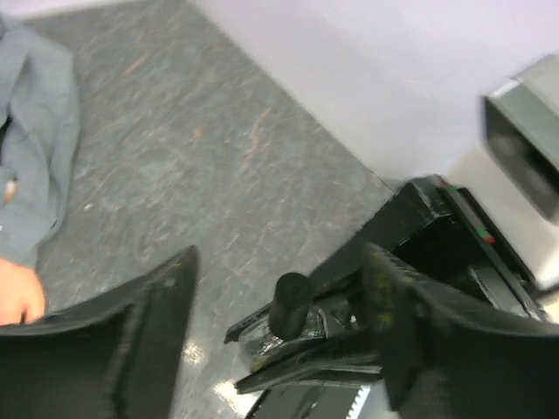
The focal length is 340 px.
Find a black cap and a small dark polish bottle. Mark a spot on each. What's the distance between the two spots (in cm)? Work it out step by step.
Black cap: at (292, 298), depth ≈ 12.5 cm
Small dark polish bottle: at (278, 347), depth ≈ 15.2 cm
Gap across the image ≈ 2.9 cm
Depth gap = 15.2 - 12.5 = 2.7 cm
Total distance = √(gap across the image² + depth gap²) = √(2.9² + 2.7²) = 4.0 cm
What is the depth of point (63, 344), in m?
0.06
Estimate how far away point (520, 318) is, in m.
0.07
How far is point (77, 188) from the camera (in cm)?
48.2
